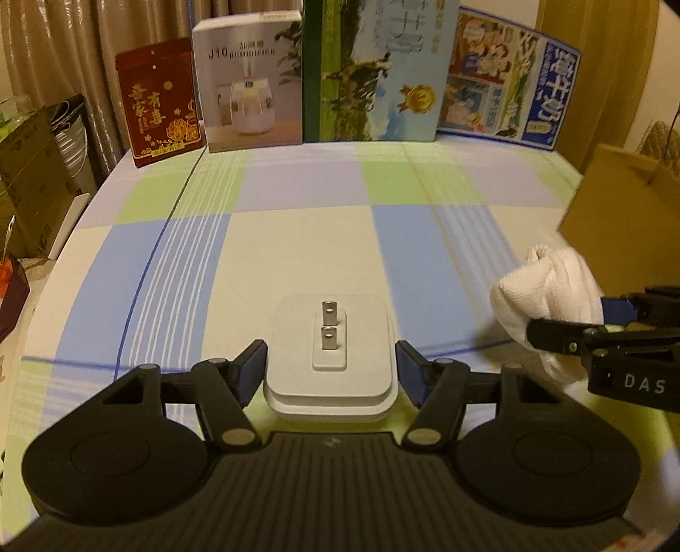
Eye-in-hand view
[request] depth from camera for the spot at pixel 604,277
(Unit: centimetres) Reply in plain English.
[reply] From where the picture was taken, the spot at pixel 604,277 is about 25.0 cm away.
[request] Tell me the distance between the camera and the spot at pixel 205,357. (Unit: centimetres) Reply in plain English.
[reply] By my estimate, the spot at pixel 205,357 is 20.8 cm from the camera.
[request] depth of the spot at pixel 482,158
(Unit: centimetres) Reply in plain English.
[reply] The picture puts the spot at pixel 482,158 at a depth of 42.3 cm.
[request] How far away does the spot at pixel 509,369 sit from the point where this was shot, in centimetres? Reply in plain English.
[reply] From the lens, the spot at pixel 509,369 is about 8.7 cm away.
